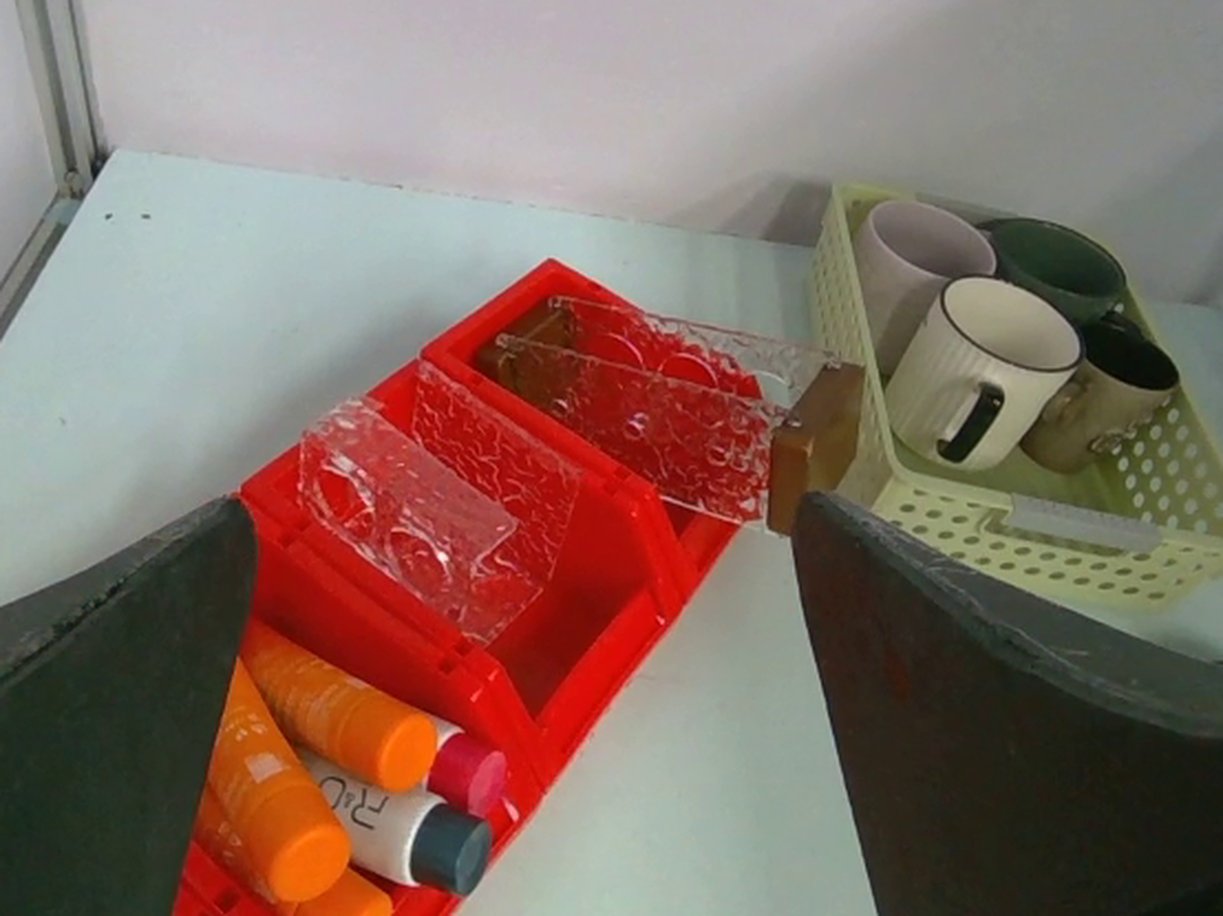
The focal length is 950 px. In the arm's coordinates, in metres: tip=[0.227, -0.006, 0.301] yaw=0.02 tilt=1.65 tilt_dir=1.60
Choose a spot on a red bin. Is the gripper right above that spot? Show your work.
Red bin: pixel (592, 586)
Going straight down, the gripper lands: below the picture
Error right in the picture ~ 0.074 m
Error up in the picture ~ 0.178 m
Picture right, in the arm's axes = (cos(yaw), sin(yaw)) = (cos(0.02), sin(0.02)) = (1.000, 0.020)
Picture up, in the arm's axes = (-sin(yaw), cos(yaw)) = (-0.020, 1.000)
Move = error right * picture right + error up * picture up = 0.074 * (1.000, 0.020) + 0.178 * (-0.020, 1.000) = (0.070, 0.179) m
New position = tip + move = (0.227, -0.006) + (0.070, 0.179) = (0.297, 0.173) m
Length of the move = sqrt(0.070**2 + 0.179**2) = 0.192 m
Lined up (within 0.02 m)? 0.192 >= 0.02, so no
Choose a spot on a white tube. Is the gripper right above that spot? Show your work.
White tube: pixel (394, 831)
Going straight down, the gripper lands: below the picture
Error right in the picture ~ -0.014 m
Error up in the picture ~ 0.034 m
Picture right, in the arm's axes = (cos(yaw), sin(yaw)) = (cos(0.02), sin(0.02)) = (1.000, 0.020)
Picture up, in the arm's axes = (-sin(yaw), cos(yaw)) = (-0.020, 1.000)
Move = error right * picture right + error up * picture up = -0.014 * (1.000, 0.020) + 0.034 * (-0.020, 1.000) = (-0.015, 0.034) m
New position = tip + move = (0.227, -0.006) + (-0.015, 0.034) = (0.212, 0.028) m
Length of the move = sqrt((-0.015)**2 + 0.034**2) = 0.037 m
Lined up (within 0.02 m)? 0.037 >= 0.02, so no
